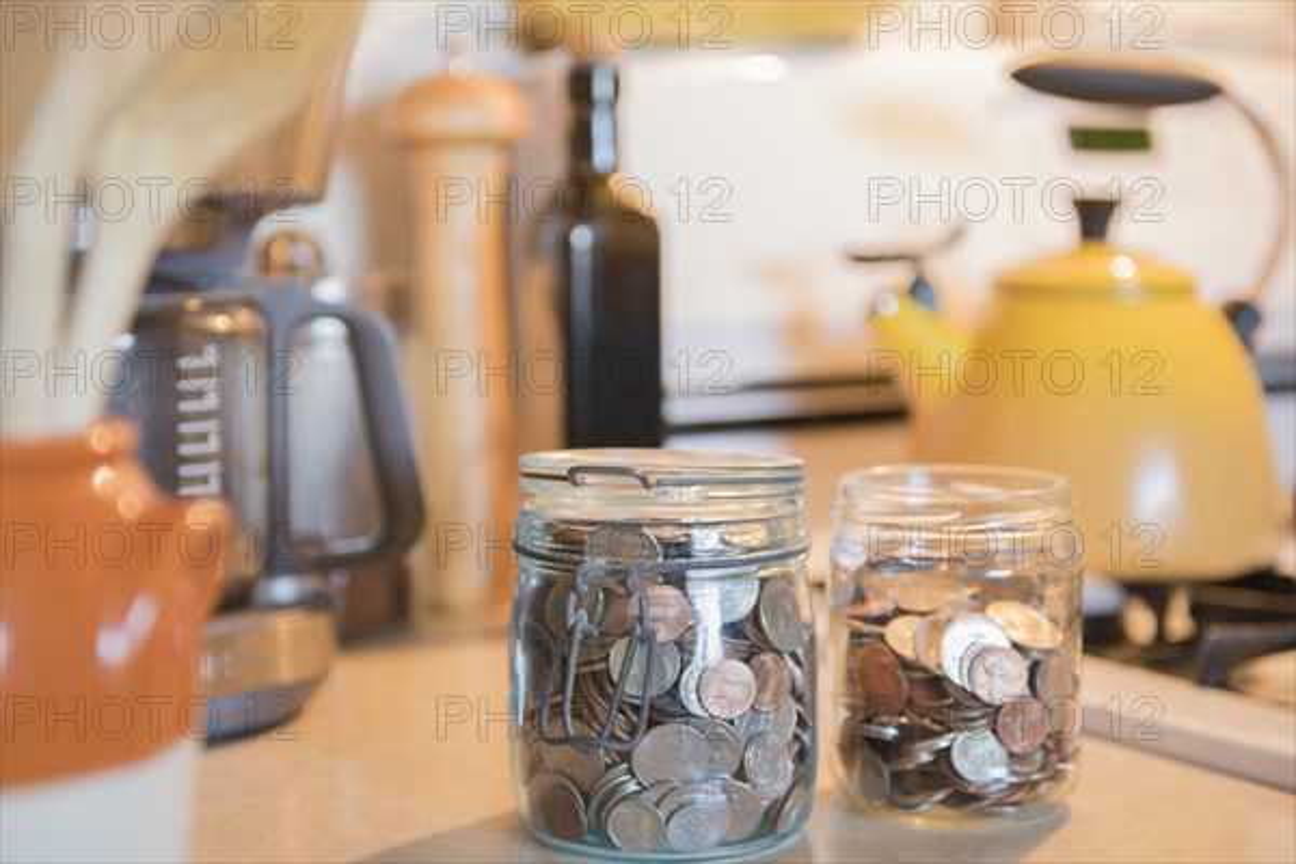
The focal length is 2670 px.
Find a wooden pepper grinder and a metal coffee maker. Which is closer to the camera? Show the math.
Wooden pepper grinder: at (463, 331), depth: about 141.2 cm
Metal coffee maker: at (273, 433), depth: about 122.3 cm
Comparison: 122.3 < 141.2
Answer: metal coffee maker
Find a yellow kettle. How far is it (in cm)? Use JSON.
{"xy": [1102, 405], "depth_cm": 128.4}
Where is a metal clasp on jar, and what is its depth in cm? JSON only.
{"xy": [569, 666], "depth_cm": 99.0}
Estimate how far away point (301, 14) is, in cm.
91.4
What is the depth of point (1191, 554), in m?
1.278
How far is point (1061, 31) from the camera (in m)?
1.734
